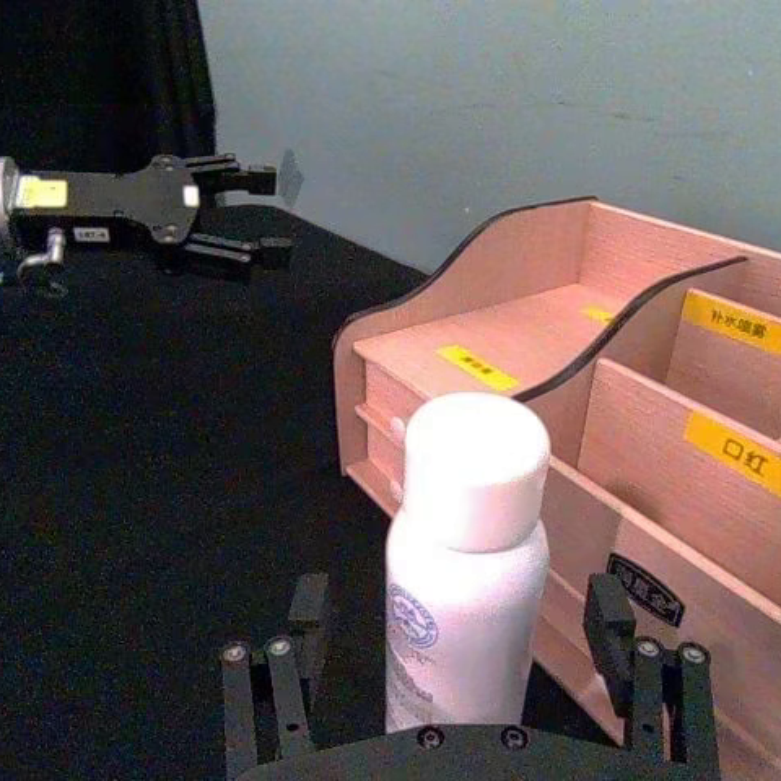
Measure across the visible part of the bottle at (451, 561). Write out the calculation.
Actual size ≈ 4.1 cm
Endpoints: (386, 561), (547, 563)
Size in the image = √((547 - 386)² + (563 - 561)²) = 161 px
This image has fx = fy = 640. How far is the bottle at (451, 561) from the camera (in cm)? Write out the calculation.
Depth = focal length · actual size / size in the image = 640 · 4.1 / 161 = 16.3 cm
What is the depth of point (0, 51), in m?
0.762
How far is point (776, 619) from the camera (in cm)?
17.5
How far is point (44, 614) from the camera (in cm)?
27.8
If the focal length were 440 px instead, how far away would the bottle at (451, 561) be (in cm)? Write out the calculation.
Depth = focal length · actual size / size in the image = 440 · 4.1 / 161 = 11.2 cm
